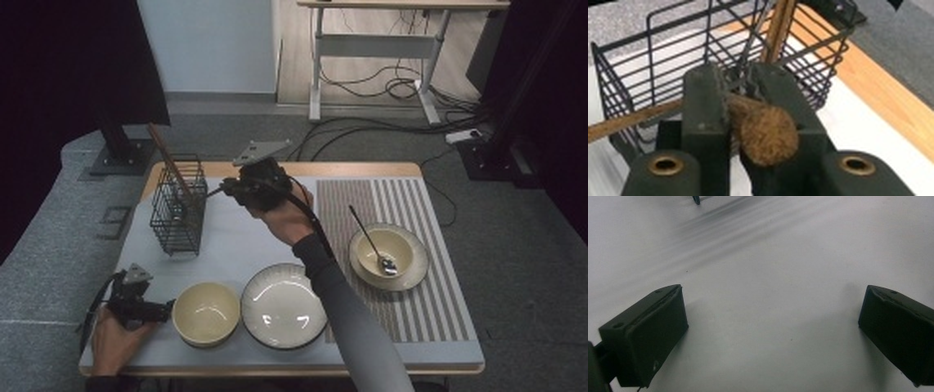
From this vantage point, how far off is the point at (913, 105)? 52.7cm
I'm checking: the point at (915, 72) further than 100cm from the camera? yes
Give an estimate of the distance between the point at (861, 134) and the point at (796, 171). 39.0cm
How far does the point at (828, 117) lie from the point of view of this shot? 46.6cm
